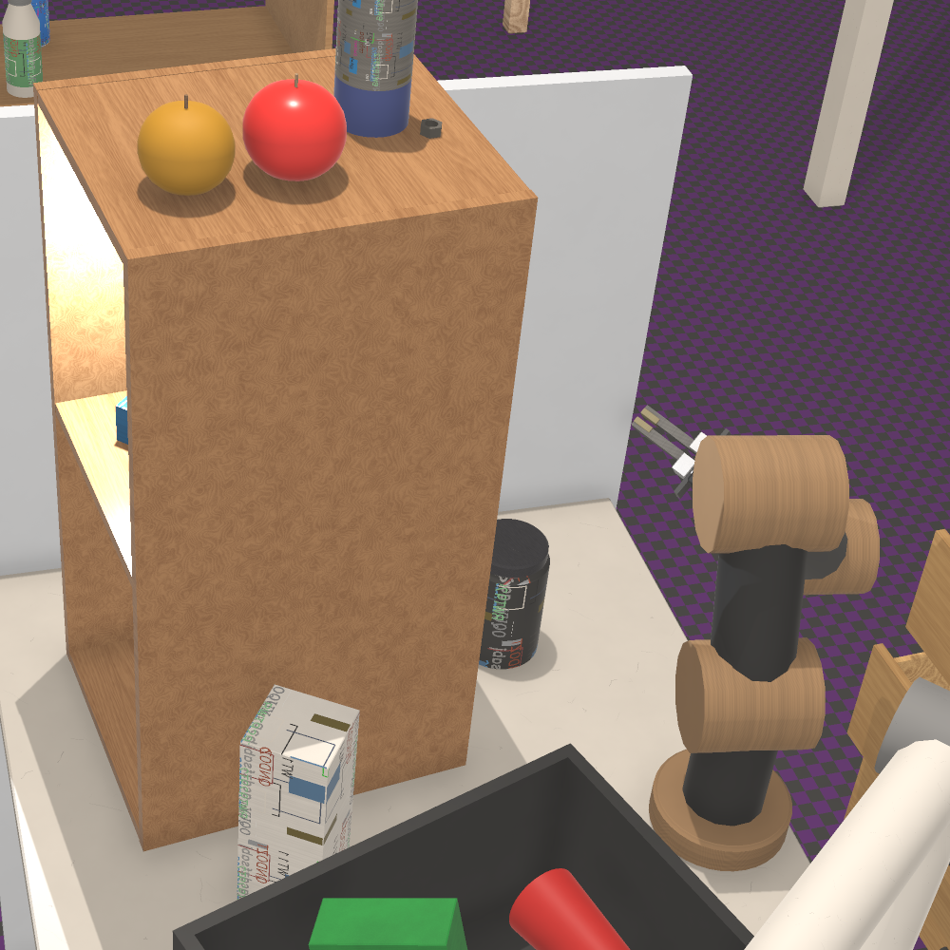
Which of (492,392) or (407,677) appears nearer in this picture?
(492,392)

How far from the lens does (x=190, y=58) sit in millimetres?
2647

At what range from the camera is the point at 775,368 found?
353.0 centimetres

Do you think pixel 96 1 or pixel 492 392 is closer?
pixel 492 392

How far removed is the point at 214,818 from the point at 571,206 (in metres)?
0.687

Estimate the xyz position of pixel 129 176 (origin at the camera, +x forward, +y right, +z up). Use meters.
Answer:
(1.415, -0.255, 0.221)

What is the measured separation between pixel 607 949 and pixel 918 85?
132.82 inches

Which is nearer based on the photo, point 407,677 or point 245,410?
point 245,410

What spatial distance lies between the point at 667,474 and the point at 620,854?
169.8 cm

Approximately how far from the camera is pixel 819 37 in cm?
465.8

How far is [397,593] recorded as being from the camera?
164.5cm

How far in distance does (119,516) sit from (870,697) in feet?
3.389

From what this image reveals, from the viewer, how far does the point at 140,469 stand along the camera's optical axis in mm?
1445

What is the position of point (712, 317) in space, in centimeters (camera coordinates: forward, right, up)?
(364.4, 45.3, 29.9)

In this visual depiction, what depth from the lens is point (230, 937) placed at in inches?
57.97

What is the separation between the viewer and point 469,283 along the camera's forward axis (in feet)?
4.814

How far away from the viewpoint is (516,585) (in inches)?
73.21
